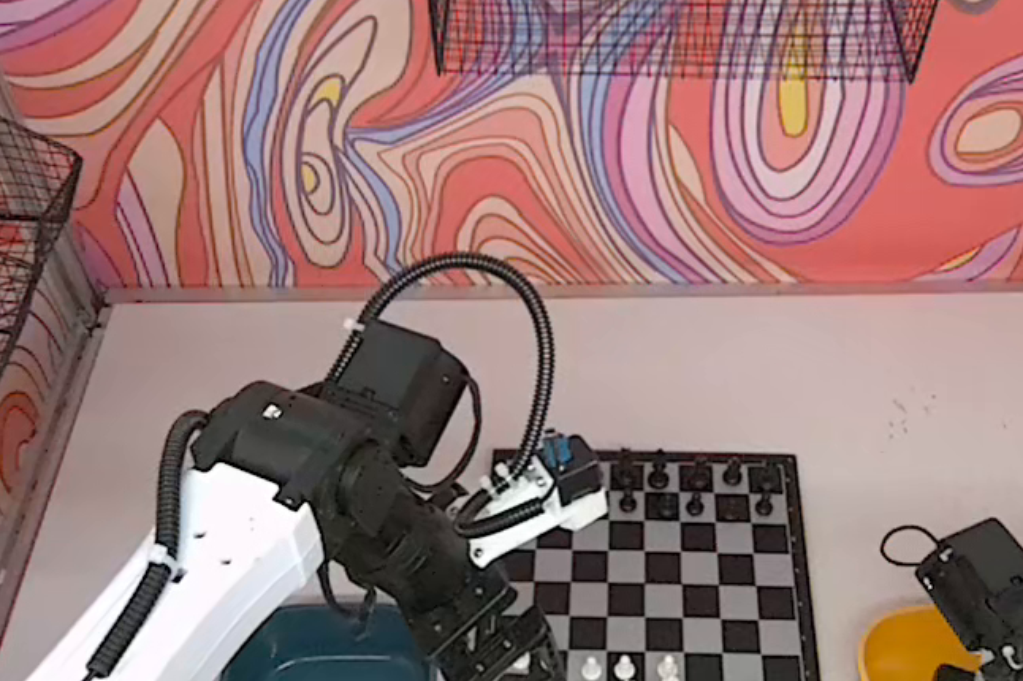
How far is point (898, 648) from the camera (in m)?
0.906
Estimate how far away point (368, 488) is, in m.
0.559
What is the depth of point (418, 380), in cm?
63.0
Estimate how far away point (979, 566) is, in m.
0.710
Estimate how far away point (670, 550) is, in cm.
101.4
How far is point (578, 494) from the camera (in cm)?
69.5
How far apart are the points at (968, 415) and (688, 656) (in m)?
0.401
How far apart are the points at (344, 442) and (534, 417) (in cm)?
16.0
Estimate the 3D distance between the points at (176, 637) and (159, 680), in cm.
1.8
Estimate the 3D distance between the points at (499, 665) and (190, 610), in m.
0.221
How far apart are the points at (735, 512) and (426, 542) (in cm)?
45.0
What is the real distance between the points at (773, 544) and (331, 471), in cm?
56.9
